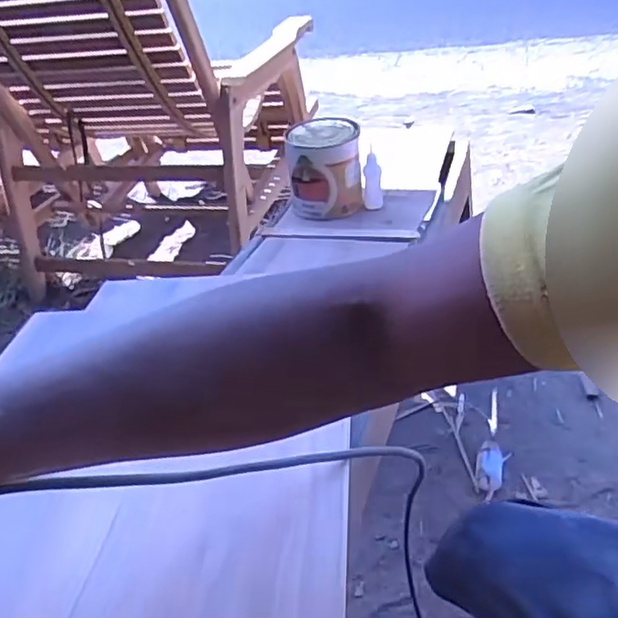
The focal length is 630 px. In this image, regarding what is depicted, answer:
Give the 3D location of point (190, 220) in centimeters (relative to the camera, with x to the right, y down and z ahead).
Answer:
(-33.8, -25.2, 178.9)

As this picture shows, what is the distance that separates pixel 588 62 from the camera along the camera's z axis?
2.419m

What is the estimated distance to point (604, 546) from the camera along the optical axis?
55.5 cm

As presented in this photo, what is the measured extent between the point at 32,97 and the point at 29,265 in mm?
404

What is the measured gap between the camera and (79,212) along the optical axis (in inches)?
64.28

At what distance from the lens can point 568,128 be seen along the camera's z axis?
2046 mm

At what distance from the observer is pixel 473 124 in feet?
7.019

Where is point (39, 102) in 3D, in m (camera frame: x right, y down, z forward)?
(-0.604, -0.462, 1.404)

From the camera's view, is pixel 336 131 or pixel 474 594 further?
pixel 336 131

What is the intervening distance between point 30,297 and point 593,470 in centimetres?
130.5

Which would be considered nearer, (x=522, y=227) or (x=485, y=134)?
(x=522, y=227)

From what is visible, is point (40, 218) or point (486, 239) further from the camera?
point (40, 218)

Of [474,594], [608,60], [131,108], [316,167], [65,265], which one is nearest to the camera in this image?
[474,594]

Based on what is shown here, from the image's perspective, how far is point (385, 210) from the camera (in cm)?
85.2

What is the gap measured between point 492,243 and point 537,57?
259.3 centimetres

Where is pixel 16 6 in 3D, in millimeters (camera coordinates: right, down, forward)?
(-570, -591, 1222)

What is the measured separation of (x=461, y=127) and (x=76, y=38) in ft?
4.453

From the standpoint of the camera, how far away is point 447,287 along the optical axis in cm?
29.3

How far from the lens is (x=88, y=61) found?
4.180ft

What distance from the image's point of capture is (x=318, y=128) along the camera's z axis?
83.4 cm

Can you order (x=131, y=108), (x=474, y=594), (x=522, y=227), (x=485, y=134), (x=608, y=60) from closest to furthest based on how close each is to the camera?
(x=522, y=227) < (x=474, y=594) < (x=131, y=108) < (x=485, y=134) < (x=608, y=60)

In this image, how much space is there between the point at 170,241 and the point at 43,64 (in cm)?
56.7

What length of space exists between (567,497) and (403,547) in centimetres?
27.3
